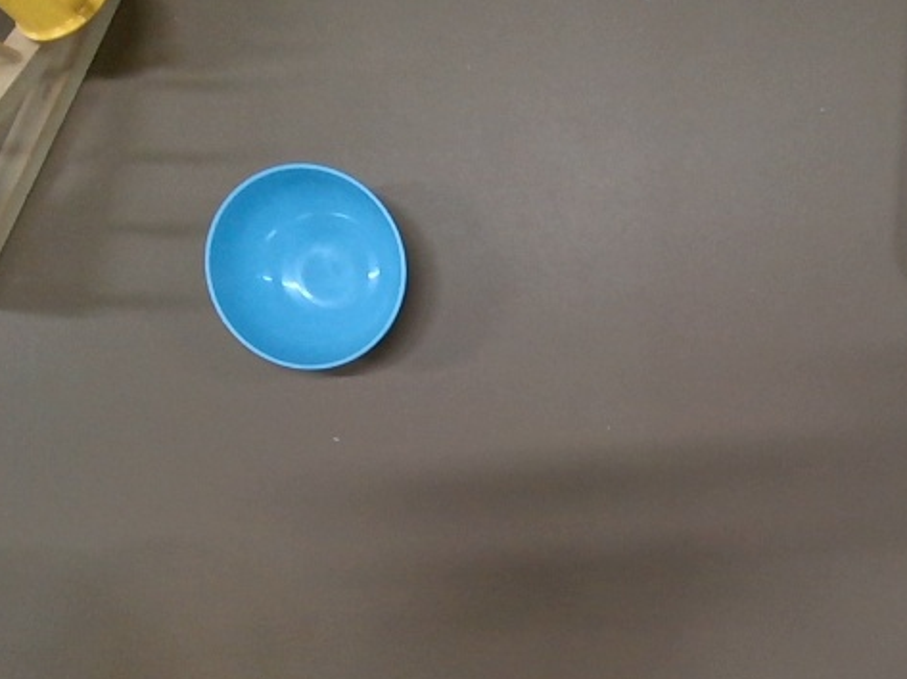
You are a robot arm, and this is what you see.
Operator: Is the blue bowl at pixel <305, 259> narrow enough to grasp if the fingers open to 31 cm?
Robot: Yes.
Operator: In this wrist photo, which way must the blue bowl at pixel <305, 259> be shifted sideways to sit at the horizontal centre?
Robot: Right.
